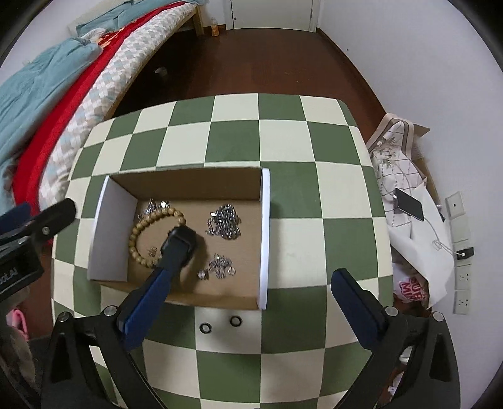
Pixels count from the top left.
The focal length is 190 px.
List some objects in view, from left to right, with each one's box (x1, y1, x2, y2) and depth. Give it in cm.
1. cardboard box: [88, 168, 270, 310]; 21.9 cm
2. wooden bead bracelet: [129, 207, 186, 268]; 22.5 cm
3. black ring: [199, 322, 212, 334]; 19.1 cm
4. silver chain necklace: [206, 204, 241, 240]; 22.3 cm
5. black smartphone: [394, 188, 424, 221]; 47.3 cm

